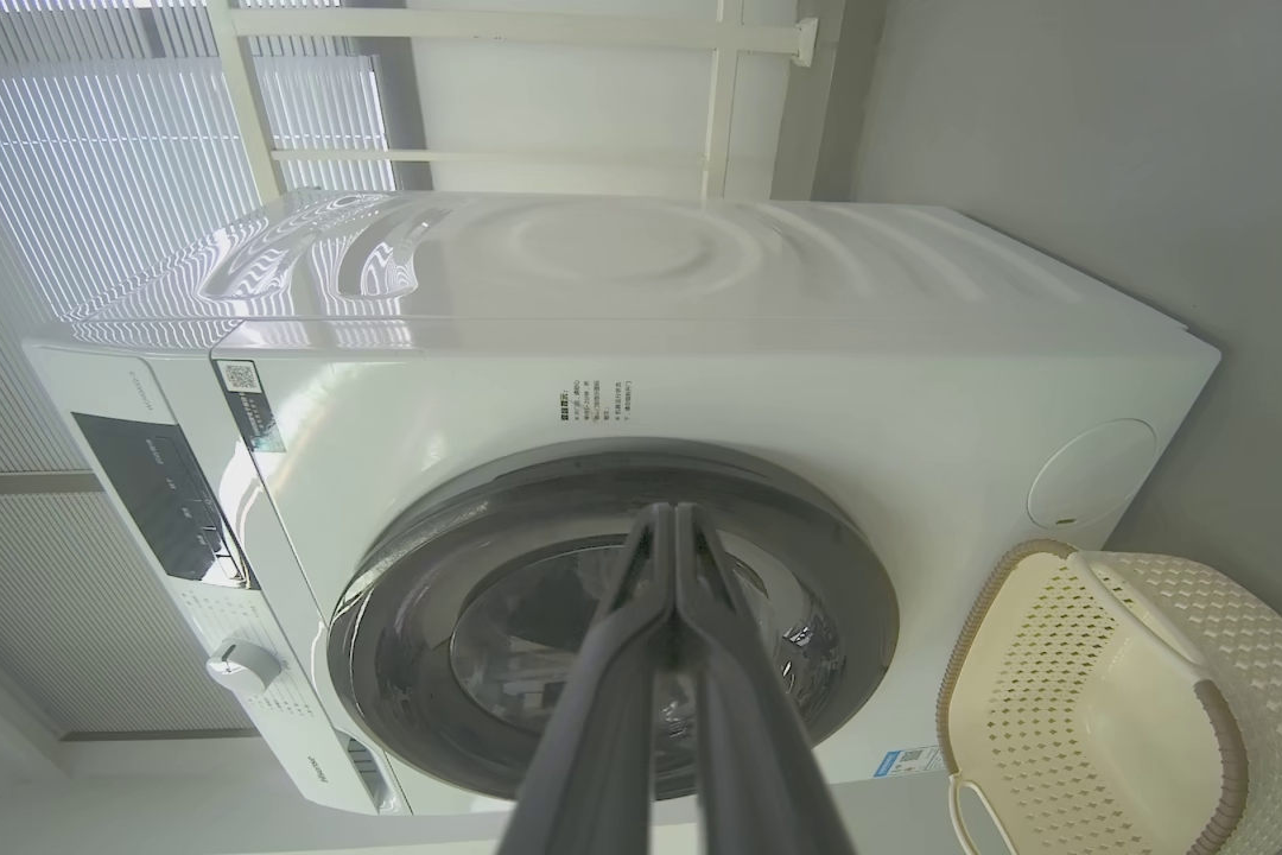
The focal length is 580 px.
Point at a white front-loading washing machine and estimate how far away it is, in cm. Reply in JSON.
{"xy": [392, 399], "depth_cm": 36.8}
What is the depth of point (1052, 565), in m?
0.46
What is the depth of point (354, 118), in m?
1.08
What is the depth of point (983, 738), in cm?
56.7
